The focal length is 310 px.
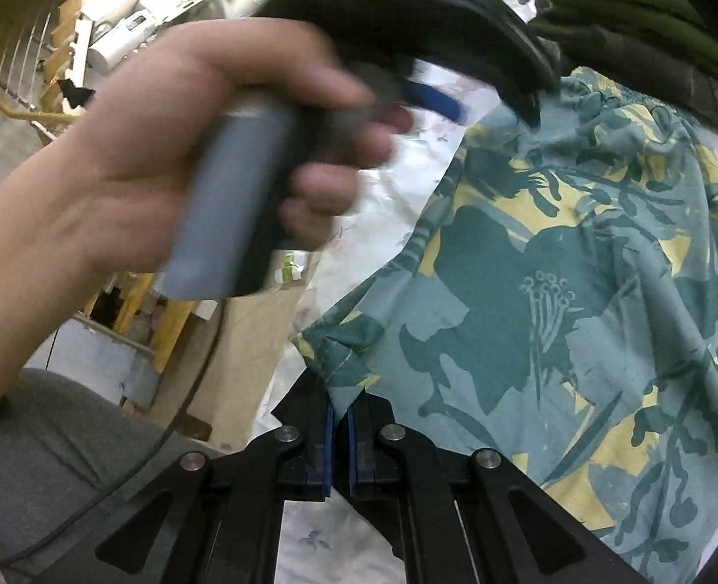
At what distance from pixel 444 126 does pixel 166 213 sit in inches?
11.51

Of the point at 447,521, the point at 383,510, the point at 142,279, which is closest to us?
the point at 447,521

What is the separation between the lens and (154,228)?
0.079m

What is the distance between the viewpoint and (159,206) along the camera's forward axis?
7.8 cm

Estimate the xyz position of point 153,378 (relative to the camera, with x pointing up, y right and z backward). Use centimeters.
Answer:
(-45.3, -107.8, -130.1)

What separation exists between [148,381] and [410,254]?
1.671 m

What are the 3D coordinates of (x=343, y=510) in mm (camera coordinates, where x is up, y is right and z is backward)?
(-137, -8, -158)

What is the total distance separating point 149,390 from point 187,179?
171.1cm

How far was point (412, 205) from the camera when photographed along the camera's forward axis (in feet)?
0.818

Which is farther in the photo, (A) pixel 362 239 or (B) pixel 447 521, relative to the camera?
(A) pixel 362 239

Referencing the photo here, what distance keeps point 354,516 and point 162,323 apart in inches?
61.26

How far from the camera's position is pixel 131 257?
0.081 metres

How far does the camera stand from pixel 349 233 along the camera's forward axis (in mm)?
270

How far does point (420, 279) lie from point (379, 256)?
0.068 meters

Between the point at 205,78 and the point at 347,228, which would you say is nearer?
the point at 205,78

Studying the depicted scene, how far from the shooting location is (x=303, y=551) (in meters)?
0.151

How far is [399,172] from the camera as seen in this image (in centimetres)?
27.9

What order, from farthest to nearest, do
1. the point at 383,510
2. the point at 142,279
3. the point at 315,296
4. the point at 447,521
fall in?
1. the point at 142,279
2. the point at 315,296
3. the point at 383,510
4. the point at 447,521

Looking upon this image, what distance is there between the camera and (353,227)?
0.271 m

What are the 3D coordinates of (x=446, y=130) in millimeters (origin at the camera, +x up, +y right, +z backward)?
(167, 92, -276)

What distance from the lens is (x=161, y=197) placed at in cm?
7.7

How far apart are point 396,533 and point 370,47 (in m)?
0.227

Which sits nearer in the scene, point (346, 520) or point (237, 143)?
point (237, 143)
